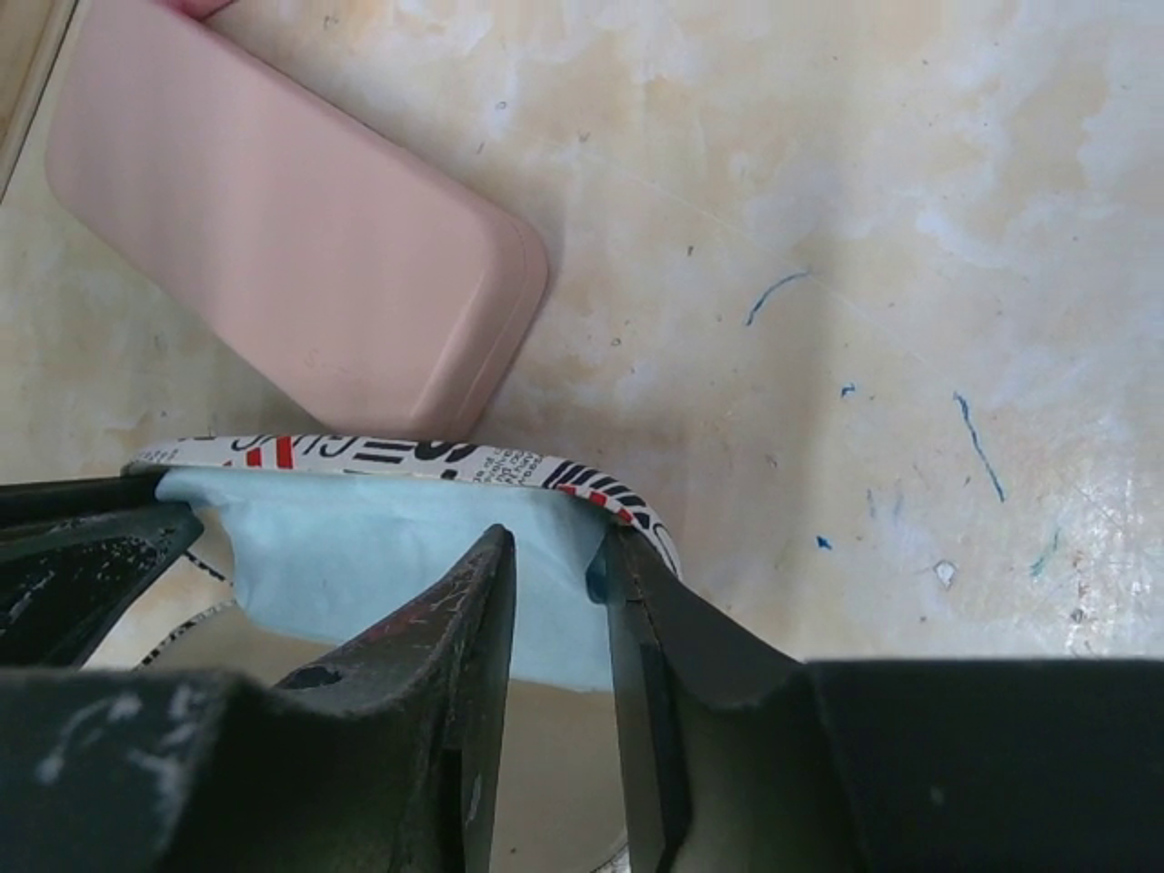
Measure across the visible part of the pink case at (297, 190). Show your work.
True size ~ 6.8 cm
Opposite edges: (213, 328), (343, 116)
Size in pixels = sqrt((343 - 213)**2 + (328 - 116)**2) = 249 px
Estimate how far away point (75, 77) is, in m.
0.21
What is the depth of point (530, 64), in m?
0.18
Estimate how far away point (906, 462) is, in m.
0.16
